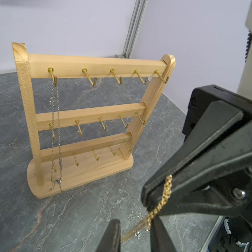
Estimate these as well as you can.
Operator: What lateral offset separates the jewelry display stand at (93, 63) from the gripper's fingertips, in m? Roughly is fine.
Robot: 0.05 m to the left.
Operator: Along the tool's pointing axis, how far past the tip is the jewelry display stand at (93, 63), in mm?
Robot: About 171 mm.
